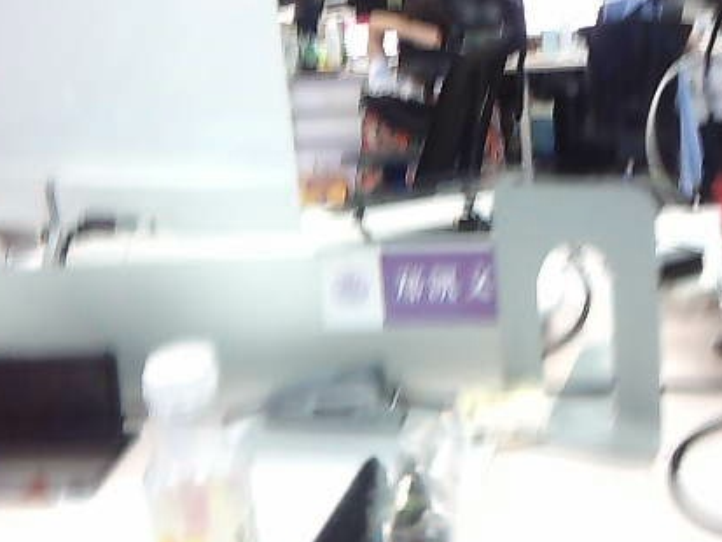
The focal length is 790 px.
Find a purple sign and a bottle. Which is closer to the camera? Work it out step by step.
Purple sign: pixel (430, 285), depth: about 76.6 cm
Bottle: pixel (198, 478), depth: about 46.5 cm
Comparison: 46.5 < 76.6
Closer to the camera: bottle
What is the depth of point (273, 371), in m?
0.806
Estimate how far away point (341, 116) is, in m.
4.193
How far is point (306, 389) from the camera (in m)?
0.766
